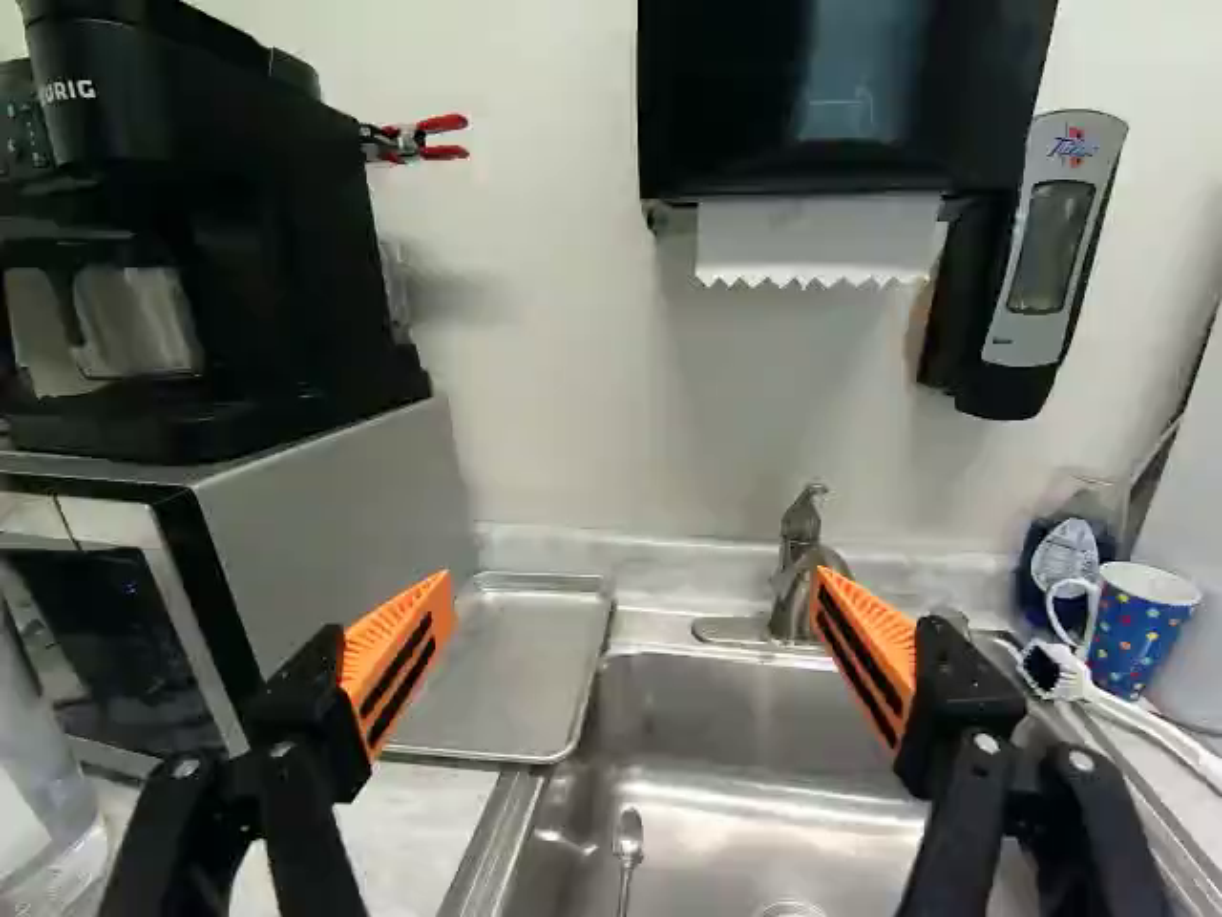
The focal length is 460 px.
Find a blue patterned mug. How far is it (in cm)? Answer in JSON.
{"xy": [1142, 602], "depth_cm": 46.3}
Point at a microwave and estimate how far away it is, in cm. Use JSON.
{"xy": [163, 587], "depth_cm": 30.6}
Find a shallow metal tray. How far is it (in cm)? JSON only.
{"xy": [506, 696], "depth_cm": 52.2}
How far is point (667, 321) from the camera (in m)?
0.60
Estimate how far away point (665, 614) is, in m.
0.67
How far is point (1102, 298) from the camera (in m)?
0.51
